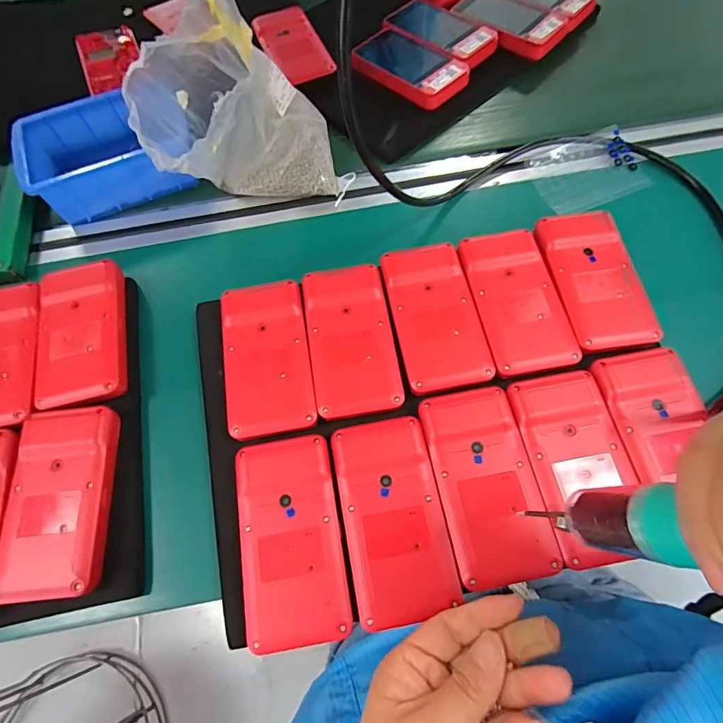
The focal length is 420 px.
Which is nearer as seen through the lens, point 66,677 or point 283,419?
point 283,419

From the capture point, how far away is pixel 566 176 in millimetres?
397

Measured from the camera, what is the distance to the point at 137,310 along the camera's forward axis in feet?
1.172

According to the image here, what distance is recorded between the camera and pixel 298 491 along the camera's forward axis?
0.879 feet

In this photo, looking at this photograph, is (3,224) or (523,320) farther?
(3,224)

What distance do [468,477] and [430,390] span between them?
64 mm

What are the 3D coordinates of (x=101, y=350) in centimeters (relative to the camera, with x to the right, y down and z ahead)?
(-19.5, -0.9, 31.2)

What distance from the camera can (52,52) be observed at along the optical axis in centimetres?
51.0

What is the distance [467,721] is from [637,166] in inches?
18.16

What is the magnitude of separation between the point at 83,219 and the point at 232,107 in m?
0.189

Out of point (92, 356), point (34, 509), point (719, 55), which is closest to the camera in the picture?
point (34, 509)

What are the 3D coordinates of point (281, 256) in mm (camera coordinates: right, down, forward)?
(-74, -97, 387)

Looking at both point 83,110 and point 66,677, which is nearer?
point 83,110

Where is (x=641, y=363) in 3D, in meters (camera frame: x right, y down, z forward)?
(0.195, 0.002, 0.294)

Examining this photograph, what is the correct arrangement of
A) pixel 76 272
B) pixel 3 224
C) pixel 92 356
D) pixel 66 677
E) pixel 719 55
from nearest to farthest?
1. pixel 92 356
2. pixel 76 272
3. pixel 3 224
4. pixel 66 677
5. pixel 719 55

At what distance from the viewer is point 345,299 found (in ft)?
1.056

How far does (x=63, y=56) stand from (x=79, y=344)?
1.436 ft

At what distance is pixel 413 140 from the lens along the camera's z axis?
42.0 cm

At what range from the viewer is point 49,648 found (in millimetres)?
878

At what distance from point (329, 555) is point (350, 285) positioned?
0.630ft

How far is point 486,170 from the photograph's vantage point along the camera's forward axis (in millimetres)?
405

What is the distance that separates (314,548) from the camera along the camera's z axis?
0.833ft

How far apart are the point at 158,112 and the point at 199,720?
1062 millimetres
